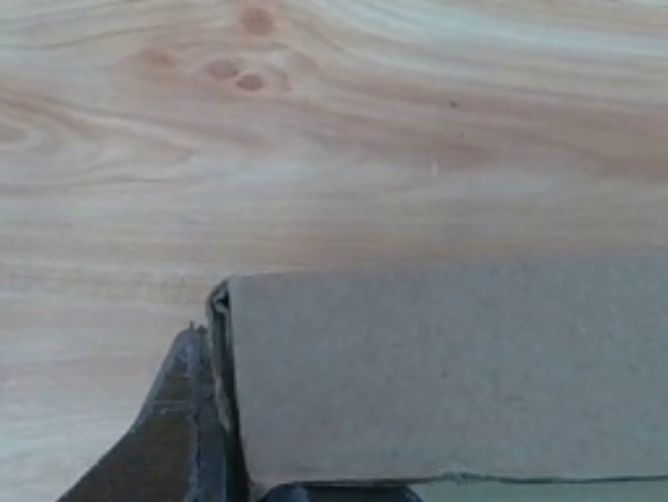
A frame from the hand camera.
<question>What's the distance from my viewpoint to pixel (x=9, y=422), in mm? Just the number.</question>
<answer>181</answer>
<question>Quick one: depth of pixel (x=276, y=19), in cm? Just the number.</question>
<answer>19.8</answer>
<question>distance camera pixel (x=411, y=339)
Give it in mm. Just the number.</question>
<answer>103</answer>
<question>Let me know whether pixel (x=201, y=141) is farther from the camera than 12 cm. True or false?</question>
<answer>True.</answer>
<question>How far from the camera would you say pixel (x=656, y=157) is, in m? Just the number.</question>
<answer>0.200</answer>
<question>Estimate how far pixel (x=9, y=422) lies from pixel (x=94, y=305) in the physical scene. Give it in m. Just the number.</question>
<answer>0.024</answer>
